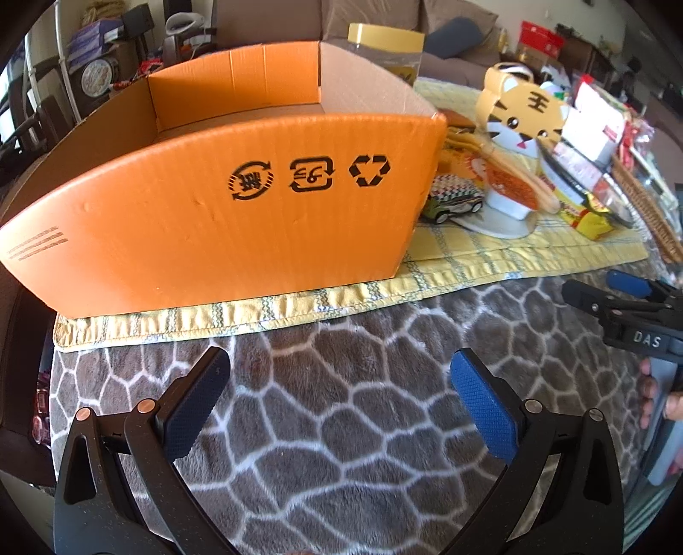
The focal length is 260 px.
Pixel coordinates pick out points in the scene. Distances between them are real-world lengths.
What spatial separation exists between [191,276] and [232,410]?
61 mm

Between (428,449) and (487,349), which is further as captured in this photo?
(487,349)

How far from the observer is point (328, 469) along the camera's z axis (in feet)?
0.281

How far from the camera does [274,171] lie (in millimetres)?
73

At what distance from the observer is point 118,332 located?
108mm

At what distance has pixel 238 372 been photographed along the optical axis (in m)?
0.107

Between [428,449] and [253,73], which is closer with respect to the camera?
[428,449]

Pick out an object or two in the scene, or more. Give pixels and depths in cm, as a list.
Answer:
- yellow plaid cloth [490,252]: 15.4 cm
- open orange cardboard box [239,200]: 7.9 cm

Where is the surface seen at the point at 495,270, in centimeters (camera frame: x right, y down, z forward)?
(10.0, -0.3, 14.7)

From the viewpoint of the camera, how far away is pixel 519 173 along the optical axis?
182mm

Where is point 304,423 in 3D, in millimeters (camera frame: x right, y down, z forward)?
(-14, 61, 97)

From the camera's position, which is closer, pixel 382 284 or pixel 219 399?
pixel 219 399

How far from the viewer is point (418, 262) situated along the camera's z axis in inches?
5.74

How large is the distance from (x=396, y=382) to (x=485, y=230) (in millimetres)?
121

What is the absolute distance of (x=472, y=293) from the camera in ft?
0.450

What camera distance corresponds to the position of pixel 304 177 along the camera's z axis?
0.077 meters

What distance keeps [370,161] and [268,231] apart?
4.4 centimetres
